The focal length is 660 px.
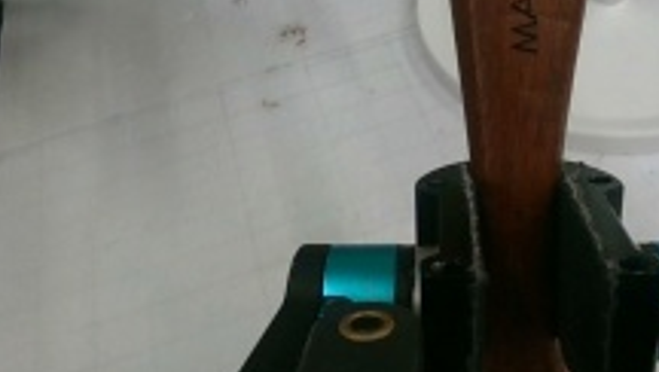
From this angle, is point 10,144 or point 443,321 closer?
point 443,321

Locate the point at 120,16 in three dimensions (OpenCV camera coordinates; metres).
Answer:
(-0.124, -0.103, 0.431)

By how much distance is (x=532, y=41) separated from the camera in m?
0.084

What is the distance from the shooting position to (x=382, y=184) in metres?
0.306

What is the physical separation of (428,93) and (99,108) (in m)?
0.178

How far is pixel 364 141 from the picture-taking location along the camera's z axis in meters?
0.325

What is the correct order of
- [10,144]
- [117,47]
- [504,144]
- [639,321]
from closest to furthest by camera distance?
[639,321], [504,144], [10,144], [117,47]

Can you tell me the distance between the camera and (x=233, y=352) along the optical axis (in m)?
0.271

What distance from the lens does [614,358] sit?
72mm

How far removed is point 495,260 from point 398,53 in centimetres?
27.6

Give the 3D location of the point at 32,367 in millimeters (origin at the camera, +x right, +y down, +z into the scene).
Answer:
(-118, 74, 290)

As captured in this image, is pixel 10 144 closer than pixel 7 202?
No

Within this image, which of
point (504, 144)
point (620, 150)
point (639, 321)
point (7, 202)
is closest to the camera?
point (639, 321)

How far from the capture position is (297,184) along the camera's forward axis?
1.042 ft

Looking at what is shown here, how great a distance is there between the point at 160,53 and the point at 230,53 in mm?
42

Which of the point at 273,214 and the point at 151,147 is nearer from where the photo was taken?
the point at 273,214

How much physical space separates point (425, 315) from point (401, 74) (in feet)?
0.936

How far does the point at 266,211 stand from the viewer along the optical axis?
0.311 meters

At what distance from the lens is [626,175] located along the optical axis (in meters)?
0.278

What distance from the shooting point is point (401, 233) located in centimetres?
28.7

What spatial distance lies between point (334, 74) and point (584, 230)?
287 millimetres

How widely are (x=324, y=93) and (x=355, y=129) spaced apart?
0.033 m

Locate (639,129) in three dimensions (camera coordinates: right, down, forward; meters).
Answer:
(0.137, -0.025, 0.277)
